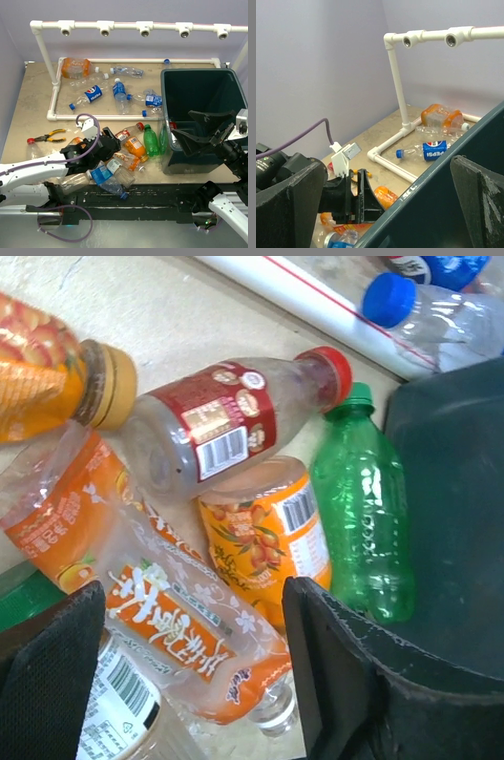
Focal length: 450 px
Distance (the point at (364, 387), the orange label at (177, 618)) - 20.5cm.
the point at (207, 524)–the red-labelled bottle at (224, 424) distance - 6.0cm.
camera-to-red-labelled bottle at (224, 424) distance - 21.9cm.
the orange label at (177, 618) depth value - 19.9cm.
